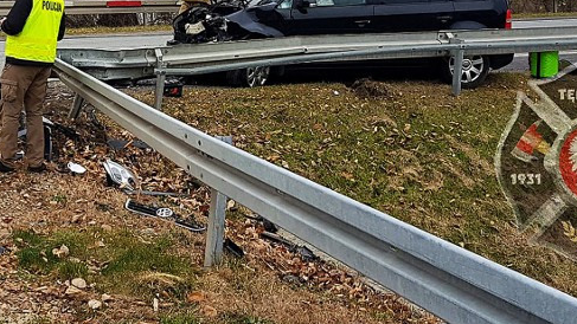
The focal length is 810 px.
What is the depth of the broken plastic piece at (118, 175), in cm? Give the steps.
Edges: (103, 167), (137, 184)
Actual size ≈ 33.9 cm
Size in the image = √((137 - 103)² + (184 - 167)²) = 38 px
Depth = focal length × actual size / size in the image = 810 × 33.9 / 38 = 722.6 cm
